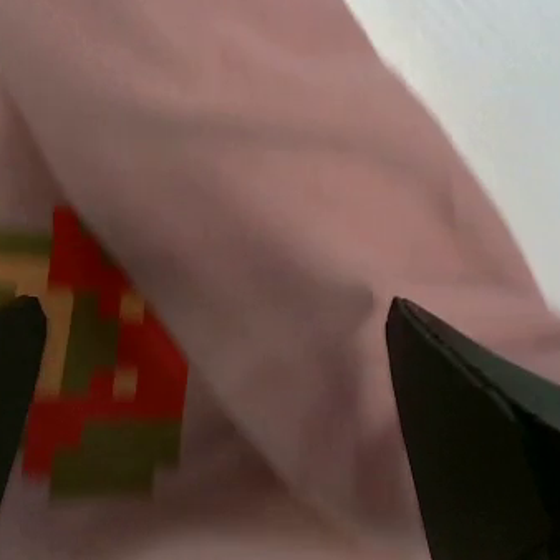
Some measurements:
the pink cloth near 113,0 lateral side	left
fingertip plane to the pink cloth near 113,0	6 centimeters
